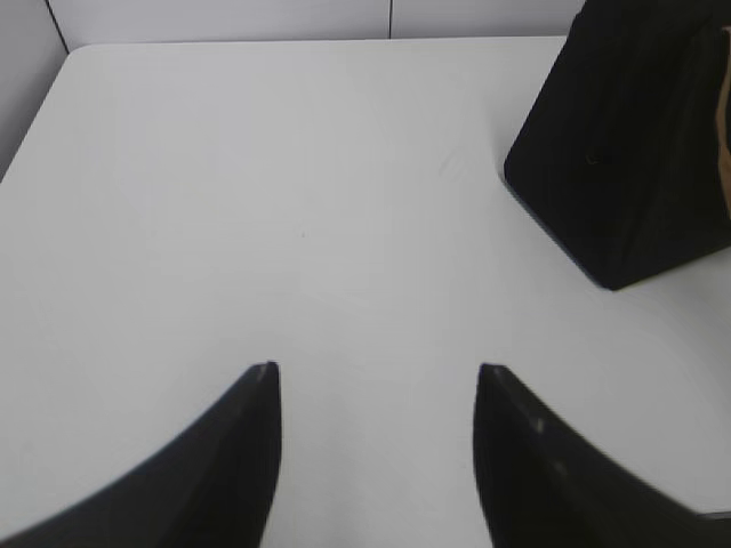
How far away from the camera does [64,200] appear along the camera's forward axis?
487 millimetres

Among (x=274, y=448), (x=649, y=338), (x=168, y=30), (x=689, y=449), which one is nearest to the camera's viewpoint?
(x=274, y=448)

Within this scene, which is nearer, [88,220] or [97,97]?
[88,220]

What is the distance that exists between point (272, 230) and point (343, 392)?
0.160 metres

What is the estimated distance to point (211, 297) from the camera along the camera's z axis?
421mm

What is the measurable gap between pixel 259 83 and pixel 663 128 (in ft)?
1.350

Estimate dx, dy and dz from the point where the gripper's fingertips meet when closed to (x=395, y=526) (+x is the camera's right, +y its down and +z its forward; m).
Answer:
(0.014, 0.117, 0.198)

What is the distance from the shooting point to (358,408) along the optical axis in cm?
36.4

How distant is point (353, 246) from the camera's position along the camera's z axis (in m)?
0.458

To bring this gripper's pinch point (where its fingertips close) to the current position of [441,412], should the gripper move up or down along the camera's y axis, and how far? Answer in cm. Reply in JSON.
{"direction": "down", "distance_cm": 6.6}

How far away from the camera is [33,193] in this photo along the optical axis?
1.611 ft

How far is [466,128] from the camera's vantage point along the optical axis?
0.568 meters

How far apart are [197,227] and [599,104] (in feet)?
1.055

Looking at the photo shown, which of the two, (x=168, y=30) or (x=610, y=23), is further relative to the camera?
(x=168, y=30)

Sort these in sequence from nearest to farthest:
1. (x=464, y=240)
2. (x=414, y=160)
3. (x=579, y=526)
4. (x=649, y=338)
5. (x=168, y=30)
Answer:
(x=579, y=526) → (x=649, y=338) → (x=464, y=240) → (x=414, y=160) → (x=168, y=30)

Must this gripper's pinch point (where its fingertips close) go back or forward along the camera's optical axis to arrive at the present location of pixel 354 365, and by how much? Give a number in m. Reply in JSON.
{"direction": "forward", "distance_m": 0.265}

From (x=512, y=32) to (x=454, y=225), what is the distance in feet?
1.194

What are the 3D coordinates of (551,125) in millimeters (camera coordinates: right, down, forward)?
(146, -102, 444)

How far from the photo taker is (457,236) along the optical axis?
0.467 meters

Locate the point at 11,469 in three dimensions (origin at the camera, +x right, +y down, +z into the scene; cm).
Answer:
(-20.8, 12.7, 33.4)

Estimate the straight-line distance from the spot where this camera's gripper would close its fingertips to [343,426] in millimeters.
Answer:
247

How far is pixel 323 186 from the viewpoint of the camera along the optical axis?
50.5cm

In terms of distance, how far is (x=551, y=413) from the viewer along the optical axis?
9.6 centimetres

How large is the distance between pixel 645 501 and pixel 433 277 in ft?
1.204

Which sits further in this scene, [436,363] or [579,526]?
[436,363]

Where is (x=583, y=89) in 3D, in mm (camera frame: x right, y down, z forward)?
(154, -118, 402)
